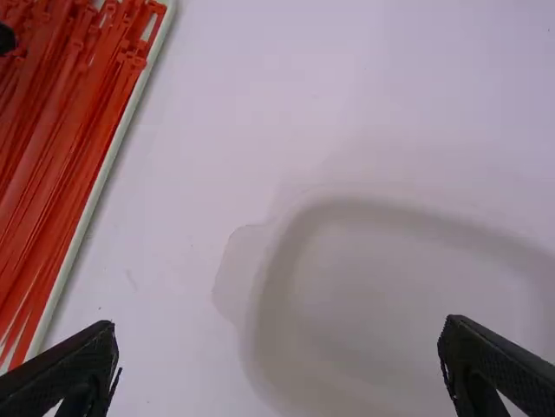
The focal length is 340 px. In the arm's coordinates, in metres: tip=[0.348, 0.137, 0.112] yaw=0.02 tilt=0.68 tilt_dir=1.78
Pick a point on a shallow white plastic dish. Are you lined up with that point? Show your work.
Shallow white plastic dish: pixel (338, 293)
Going straight down, the gripper lands at: (312, 306)
Offset right in the image ≈ 0.018 m
Offset up in the image ≈ 0.010 m
Image right, in the arm's axes = (cos(yaw), sin(yaw)) = (cos(0.02), sin(0.02)) = (1.000, 0.020)
Image up, in the arm's axes = (-sin(yaw), cos(yaw)) = (-0.020, 1.000)
Move = offset right × image right + offset up × image up = 0.018 × (1.000, 0.020) + 0.010 × (-0.020, 1.000) = (0.018, 0.010) m
Goal = tip + move = (0.348, 0.137) + (0.018, 0.010) = (0.366, 0.147) m
Length of the move = √(0.018² + 0.010²) = 0.021 m
Lined up (within 0.02 m)? 0.021 ≥ 0.02, so no
